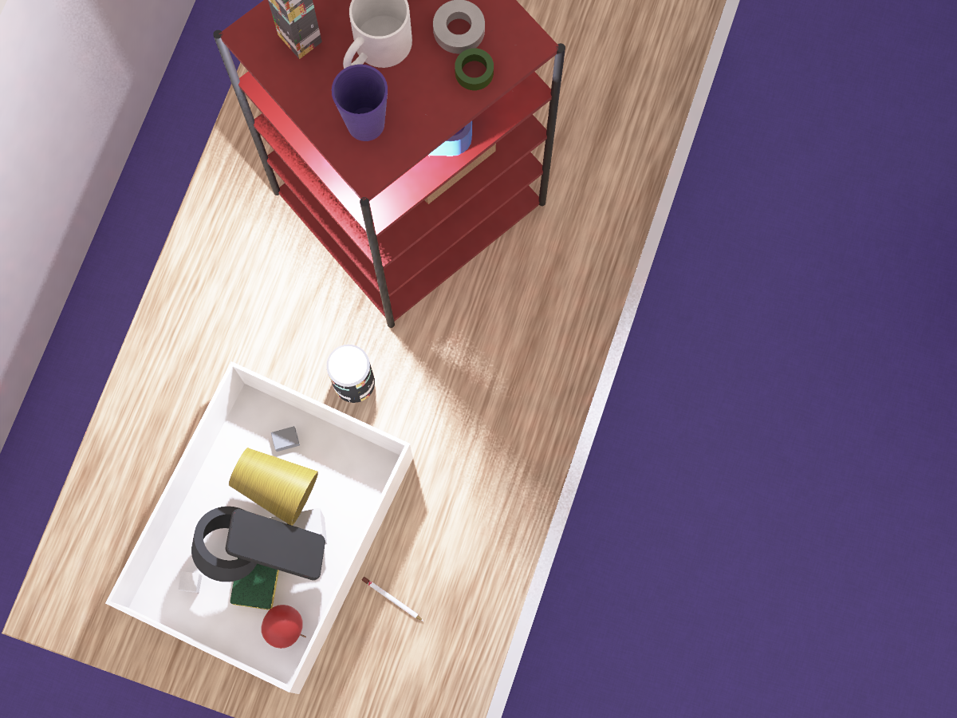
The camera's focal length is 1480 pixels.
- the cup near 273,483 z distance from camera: 7.1 ft
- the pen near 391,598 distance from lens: 7.4 ft
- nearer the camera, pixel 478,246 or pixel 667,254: pixel 478,246
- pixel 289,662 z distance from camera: 7.4 ft
